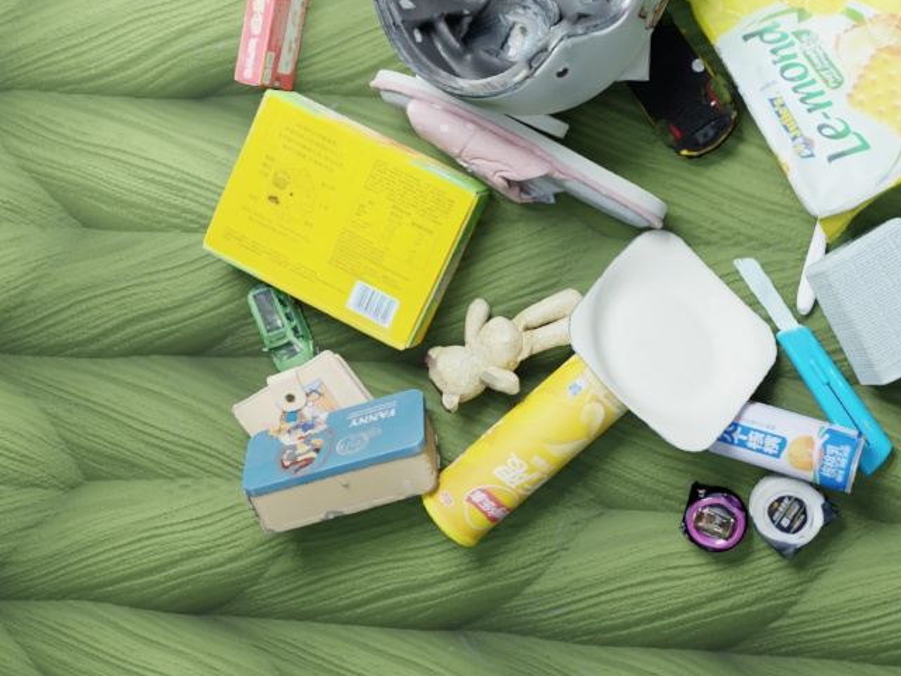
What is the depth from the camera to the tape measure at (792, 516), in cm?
112.8
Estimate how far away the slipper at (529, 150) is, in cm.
109.2
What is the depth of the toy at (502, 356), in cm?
114.2
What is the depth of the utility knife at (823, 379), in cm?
111.6
